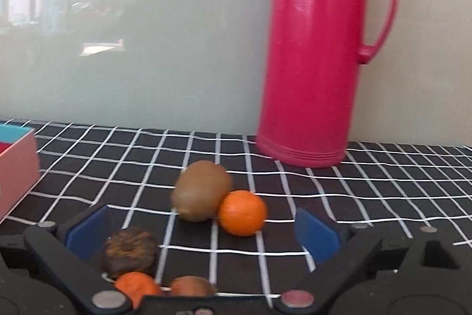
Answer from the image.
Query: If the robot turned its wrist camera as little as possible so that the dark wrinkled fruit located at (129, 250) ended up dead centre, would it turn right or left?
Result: Left
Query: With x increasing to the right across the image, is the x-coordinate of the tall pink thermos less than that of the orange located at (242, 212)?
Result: No
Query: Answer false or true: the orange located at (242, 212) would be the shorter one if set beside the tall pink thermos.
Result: True
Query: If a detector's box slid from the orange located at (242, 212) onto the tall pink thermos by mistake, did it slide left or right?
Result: Right
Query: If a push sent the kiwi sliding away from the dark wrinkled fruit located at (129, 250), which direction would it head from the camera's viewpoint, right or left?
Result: Right
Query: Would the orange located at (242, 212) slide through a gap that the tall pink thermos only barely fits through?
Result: Yes
